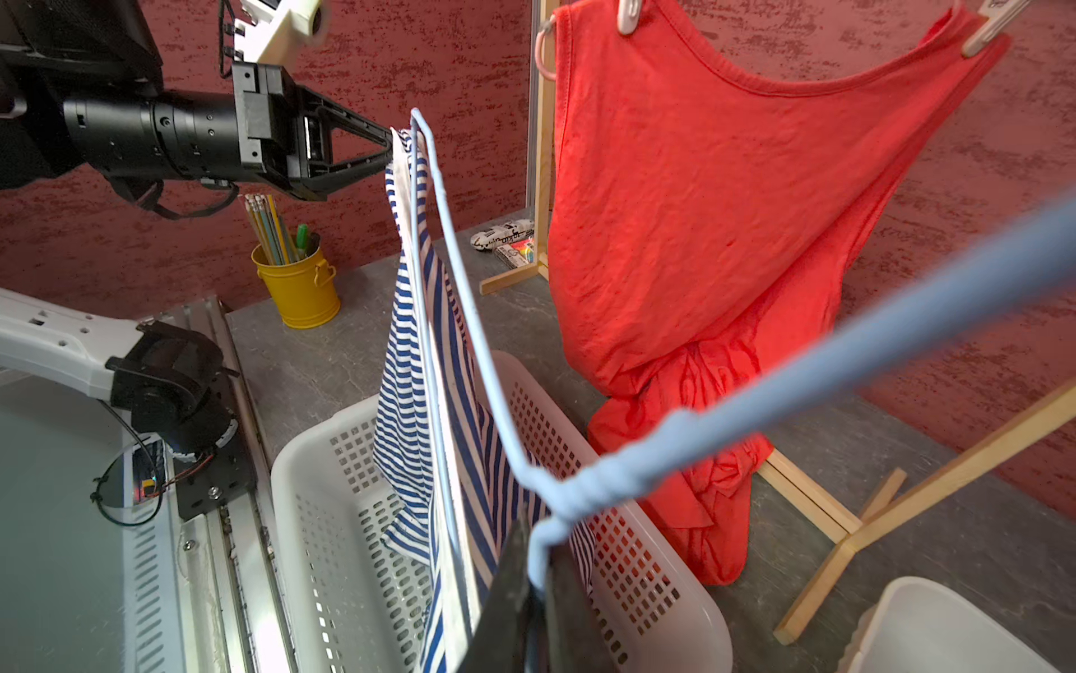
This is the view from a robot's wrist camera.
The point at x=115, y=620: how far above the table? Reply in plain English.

Its height is 0 millimetres.

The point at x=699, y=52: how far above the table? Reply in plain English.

It's 400 millimetres up.

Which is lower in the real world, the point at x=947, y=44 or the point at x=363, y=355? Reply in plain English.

The point at x=363, y=355 is lower.

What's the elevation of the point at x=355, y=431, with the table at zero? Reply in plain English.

It's 88 millimetres up.

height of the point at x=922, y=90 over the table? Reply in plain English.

It's 380 millimetres up.

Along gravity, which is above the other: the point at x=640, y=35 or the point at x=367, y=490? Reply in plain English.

It's the point at x=640, y=35.

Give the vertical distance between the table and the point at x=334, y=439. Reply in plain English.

Its height is 91 millimetres.

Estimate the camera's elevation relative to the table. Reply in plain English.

The camera is at 436 millimetres.

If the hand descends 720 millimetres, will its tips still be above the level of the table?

No

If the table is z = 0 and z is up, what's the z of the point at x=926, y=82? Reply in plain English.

It's 386 millimetres up.

